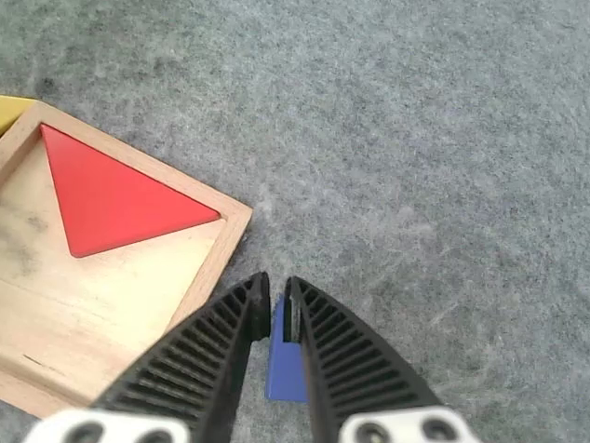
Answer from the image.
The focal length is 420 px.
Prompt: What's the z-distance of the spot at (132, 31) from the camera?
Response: 9.1 in.

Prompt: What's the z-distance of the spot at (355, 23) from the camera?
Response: 10.4 in.

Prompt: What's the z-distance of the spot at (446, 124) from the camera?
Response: 10.0 in.

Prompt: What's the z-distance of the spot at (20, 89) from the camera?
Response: 8.3 in.

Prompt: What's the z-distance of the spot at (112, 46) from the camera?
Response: 9.0 in.

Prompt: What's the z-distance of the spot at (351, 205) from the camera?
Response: 9.0 in.

